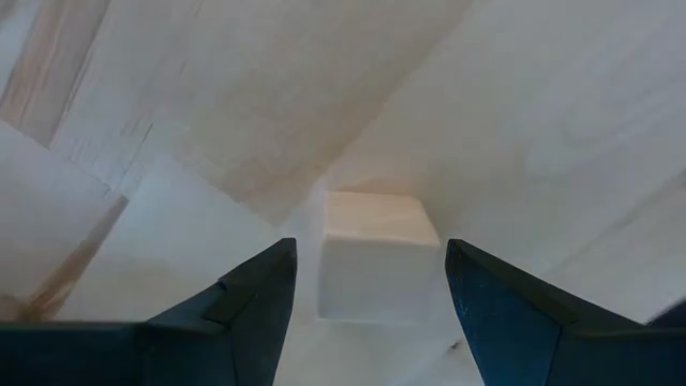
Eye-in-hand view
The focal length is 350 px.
Question: How much distance separates the camera from the spot at (666, 224)?
Answer: 122 mm

Question: How far into the scene is the spot at (383, 158), counting from the camera?
Answer: 111 mm

Question: Find the distance between the spot at (32, 108) and the camera.
Answer: 102 mm

Question: How far away does the spot at (218, 198) sit from the point where this was shot?
Answer: 116 mm

Question: Please tell me the depth of the spot at (336, 84) as seen from the camera.
Answer: 101 mm

Question: Give the 3D distance separating the spot at (218, 198) and the spot at (527, 69).
Answer: 104 mm

Question: Where along the depth axis is the spot at (424, 282), counting from the camera?
Answer: 93 mm

Question: Depth of the spot at (527, 69) from the viewer?
Answer: 100 mm

